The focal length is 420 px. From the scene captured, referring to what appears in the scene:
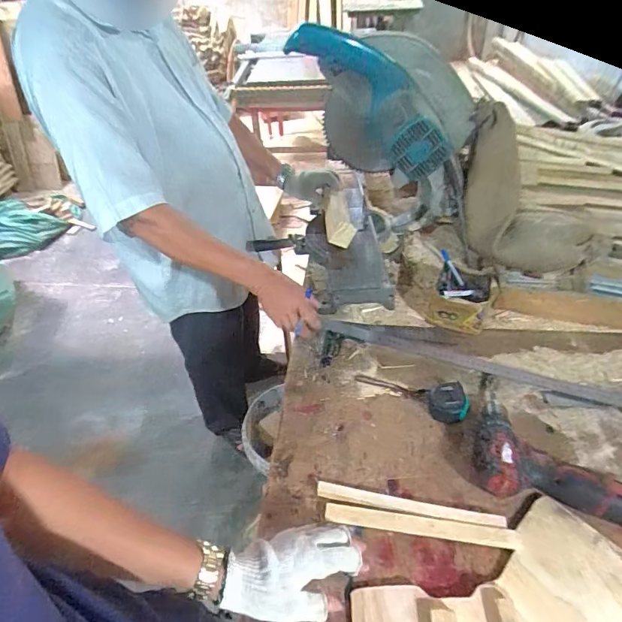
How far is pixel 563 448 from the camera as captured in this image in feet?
2.074

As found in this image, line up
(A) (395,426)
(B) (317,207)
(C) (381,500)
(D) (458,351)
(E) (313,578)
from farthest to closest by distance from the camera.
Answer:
1. (B) (317,207)
2. (D) (458,351)
3. (A) (395,426)
4. (C) (381,500)
5. (E) (313,578)

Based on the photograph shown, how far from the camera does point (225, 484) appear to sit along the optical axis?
139.9 cm

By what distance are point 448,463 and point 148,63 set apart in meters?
0.968

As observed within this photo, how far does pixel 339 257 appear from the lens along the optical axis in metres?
0.921

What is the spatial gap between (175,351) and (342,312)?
109.7cm

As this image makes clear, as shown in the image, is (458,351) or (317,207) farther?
(317,207)

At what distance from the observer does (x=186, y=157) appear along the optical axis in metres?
0.901

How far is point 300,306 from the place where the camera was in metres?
0.788

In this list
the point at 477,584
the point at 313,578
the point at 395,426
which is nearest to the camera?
the point at 313,578

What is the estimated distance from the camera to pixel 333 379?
0.756 m

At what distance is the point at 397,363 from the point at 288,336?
0.206m

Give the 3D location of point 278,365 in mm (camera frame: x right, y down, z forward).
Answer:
(-127, 212, 1656)

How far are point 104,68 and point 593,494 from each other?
1030 mm

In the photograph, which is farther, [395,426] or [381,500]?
[395,426]

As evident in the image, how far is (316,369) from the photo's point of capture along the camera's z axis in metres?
0.774

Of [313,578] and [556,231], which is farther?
[556,231]

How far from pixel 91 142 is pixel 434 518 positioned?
32.10 inches

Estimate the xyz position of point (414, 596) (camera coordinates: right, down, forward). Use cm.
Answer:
(12.2, 33.7, 50.0)

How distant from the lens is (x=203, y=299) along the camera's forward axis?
1.021m

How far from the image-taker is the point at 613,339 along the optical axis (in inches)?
29.93

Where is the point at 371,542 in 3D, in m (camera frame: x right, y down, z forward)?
(0.079, 0.304, 0.558)

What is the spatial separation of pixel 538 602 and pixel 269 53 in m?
2.324
